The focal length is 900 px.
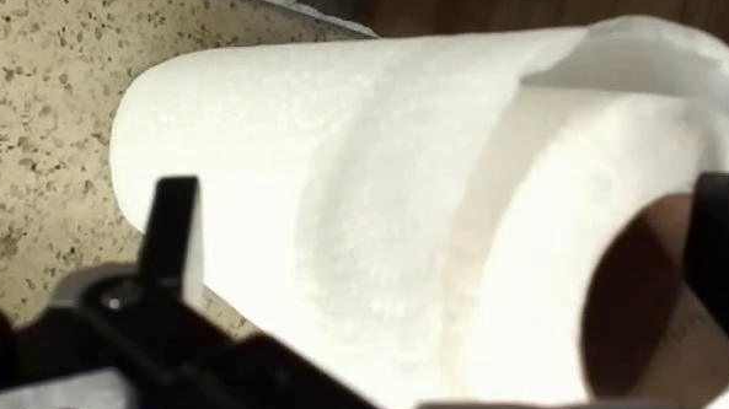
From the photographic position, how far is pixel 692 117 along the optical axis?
0.162 m

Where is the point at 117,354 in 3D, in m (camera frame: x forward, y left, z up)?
(0.105, 0.029, -0.018)

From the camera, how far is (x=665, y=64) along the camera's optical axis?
17.1 centimetres

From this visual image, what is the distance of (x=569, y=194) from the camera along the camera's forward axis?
6.01 inches

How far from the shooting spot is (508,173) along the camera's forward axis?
0.150 meters

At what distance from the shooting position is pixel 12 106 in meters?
0.370

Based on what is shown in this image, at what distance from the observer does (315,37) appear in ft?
1.408

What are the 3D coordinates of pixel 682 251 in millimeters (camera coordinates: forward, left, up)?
(180, -60, -8)

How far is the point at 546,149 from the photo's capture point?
151mm

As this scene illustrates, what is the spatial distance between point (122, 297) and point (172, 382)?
0.022 meters

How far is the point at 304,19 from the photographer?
42.7 centimetres

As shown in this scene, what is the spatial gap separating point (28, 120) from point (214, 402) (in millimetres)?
317

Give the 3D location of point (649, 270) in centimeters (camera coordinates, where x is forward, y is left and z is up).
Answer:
(18.5, -5.5, -1.3)

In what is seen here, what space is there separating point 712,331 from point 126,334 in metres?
0.118

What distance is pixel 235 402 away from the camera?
0.089 m
